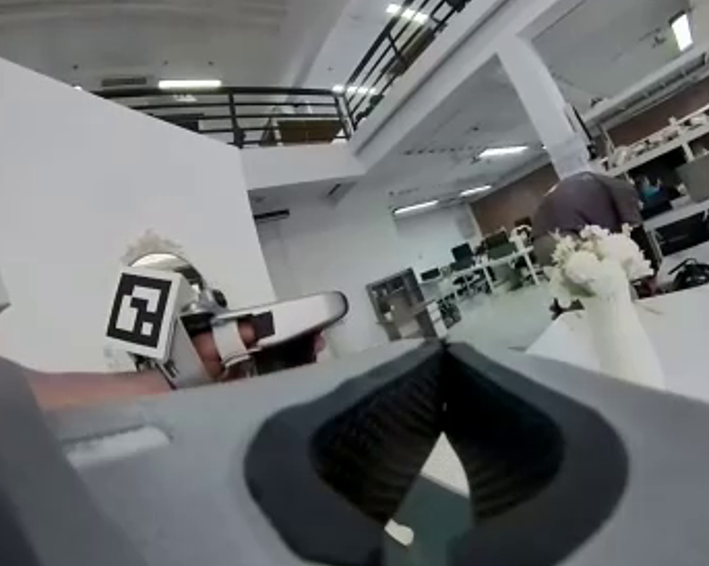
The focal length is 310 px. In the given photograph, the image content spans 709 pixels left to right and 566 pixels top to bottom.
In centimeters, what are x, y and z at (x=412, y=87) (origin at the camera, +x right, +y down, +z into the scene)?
(47.6, -180.9, 251.2)

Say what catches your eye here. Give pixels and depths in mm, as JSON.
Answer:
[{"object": "vase", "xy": [614, 335], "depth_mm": 344}]

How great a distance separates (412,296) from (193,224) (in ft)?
13.79

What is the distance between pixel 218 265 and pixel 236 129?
8.282ft

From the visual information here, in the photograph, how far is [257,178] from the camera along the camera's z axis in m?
3.38

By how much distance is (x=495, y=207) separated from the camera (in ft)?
17.61

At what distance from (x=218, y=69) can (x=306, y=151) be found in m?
3.88

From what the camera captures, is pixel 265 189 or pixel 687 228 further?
pixel 265 189

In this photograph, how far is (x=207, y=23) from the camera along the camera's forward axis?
420.4cm

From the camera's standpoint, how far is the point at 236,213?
1.67 m

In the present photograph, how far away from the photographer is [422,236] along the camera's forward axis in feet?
18.05

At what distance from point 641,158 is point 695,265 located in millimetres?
761

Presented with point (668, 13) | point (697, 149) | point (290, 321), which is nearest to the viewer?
point (290, 321)

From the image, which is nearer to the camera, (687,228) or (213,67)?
(687,228)

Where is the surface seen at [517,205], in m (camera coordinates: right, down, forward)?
(2.895, -1.294, 4.961)

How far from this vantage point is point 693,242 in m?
1.56

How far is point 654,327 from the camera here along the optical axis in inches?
21.43

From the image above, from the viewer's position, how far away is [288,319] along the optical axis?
269 millimetres
